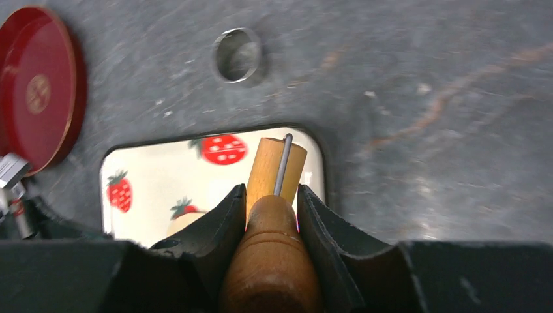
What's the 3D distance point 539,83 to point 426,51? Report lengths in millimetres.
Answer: around 90 mm
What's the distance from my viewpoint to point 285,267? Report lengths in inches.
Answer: around 3.2 in
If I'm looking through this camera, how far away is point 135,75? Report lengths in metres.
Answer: around 0.420 m
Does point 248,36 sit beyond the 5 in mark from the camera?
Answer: yes
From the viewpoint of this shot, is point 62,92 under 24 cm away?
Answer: no
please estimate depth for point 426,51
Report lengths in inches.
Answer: around 10.2 in
